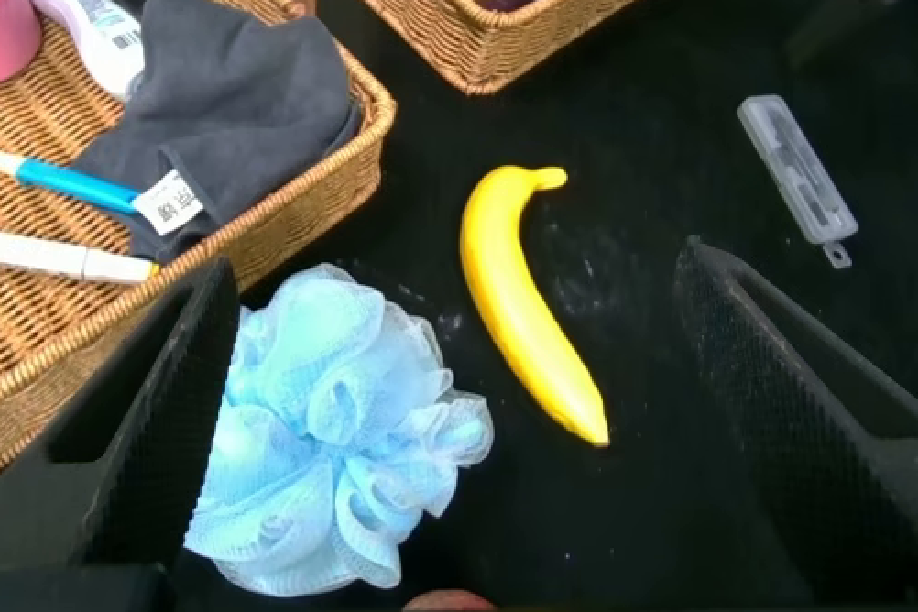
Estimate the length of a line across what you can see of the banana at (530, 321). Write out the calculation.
Actual size ≈ 15.4 cm
Edges: (505, 166), (545, 409)
Apparent size = √((545 − 505)² + (409 − 166)²) = 246 px
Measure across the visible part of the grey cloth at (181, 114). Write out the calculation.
Actual size ≈ 16.0 cm
Edges: (94, 173), (320, 22)
Apparent size = √((320 − 94)² + (173 − 22)²) = 272 px
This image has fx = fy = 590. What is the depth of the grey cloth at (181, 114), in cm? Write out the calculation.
Depth = focal length × actual size ÷ apparent size = 590 × 16.0 ÷ 272 = 34.7 cm
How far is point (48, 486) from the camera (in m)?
0.071
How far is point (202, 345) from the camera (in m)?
0.103
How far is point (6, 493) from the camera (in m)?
0.071
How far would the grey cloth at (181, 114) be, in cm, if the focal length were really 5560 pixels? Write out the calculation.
Depth = focal length × actual size ÷ apparent size = 5560 × 16.0 ÷ 272 = 327.1 cm
